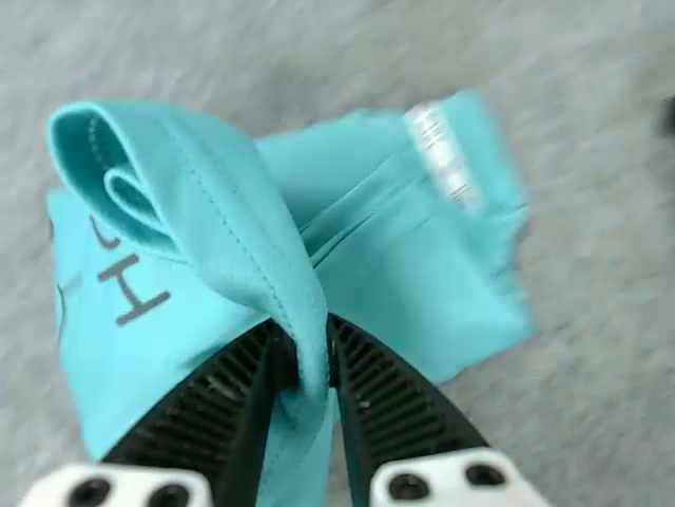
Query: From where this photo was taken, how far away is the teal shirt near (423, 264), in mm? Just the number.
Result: 226
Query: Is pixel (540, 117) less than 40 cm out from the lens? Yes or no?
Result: Yes
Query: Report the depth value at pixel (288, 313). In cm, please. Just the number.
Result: 12.0
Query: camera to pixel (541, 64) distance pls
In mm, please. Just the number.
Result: 254
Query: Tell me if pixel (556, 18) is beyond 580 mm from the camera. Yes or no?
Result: No
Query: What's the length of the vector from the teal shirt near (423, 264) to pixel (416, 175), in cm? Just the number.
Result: 4.3
